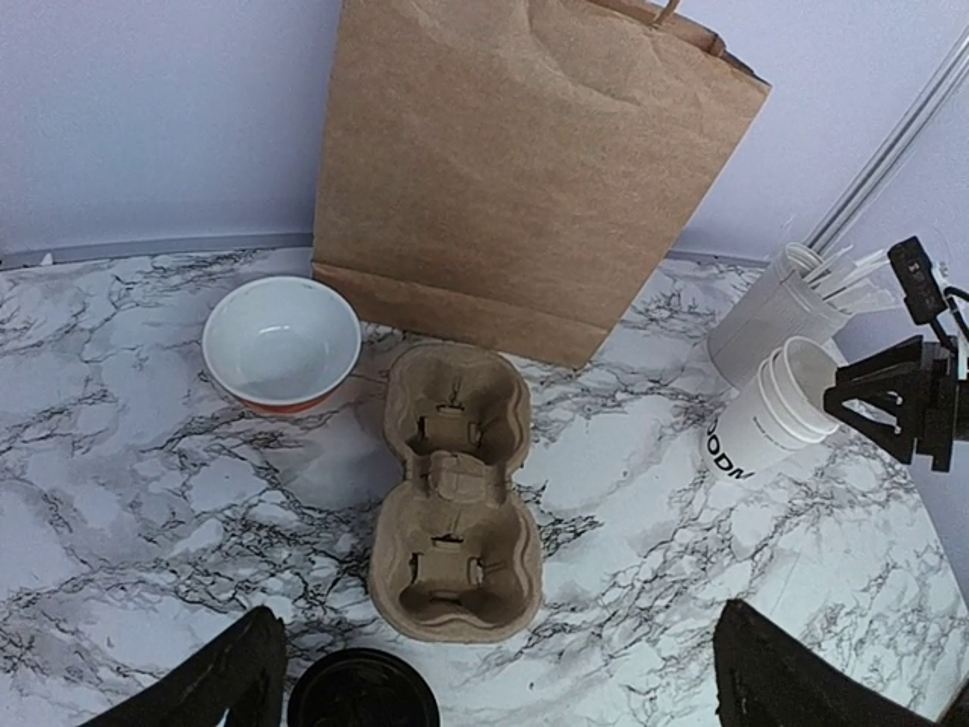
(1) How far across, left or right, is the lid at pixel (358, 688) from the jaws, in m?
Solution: 0.081 left
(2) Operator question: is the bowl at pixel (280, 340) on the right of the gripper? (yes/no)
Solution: no
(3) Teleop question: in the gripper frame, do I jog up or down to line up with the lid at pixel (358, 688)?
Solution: down
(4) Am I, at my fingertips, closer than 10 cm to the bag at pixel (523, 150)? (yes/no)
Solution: no
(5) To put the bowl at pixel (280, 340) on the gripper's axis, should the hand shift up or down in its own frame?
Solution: down
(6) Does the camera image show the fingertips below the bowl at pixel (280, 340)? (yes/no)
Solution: yes
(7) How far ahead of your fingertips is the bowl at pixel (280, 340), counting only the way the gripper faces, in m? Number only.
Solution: 0.295
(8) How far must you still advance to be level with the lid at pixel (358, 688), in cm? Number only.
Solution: 9.3
